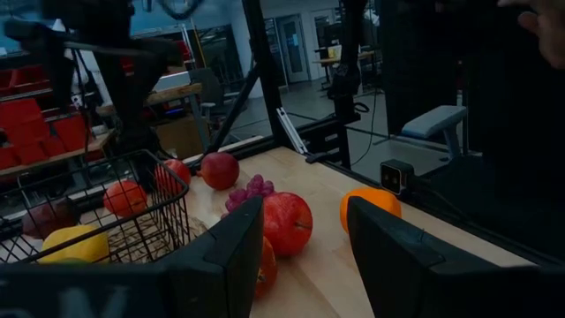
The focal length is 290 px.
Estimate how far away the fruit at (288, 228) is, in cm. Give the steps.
Actual size ≈ 8.0 cm
Edge pixels: (287, 192), (289, 255)
Size in the image = sqrt((289 - 287)^2 + (255 - 192)^2) = 63 px
Distance = focal length * actual size / size in the image = 290 * 8.0 / 63 = 36.8 cm
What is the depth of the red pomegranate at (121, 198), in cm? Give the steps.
Actual size ≈ 8.4 cm
Edge pixels: (104, 205), (144, 191)
Size in the image = sqrt((144 - 104)^2 + (205 - 191)^2) = 42 px
Distance = focal length * actual size / size in the image = 290 * 8.4 / 42 = 58.0 cm
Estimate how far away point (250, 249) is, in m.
0.08
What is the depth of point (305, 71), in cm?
516.5
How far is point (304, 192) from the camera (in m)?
0.55
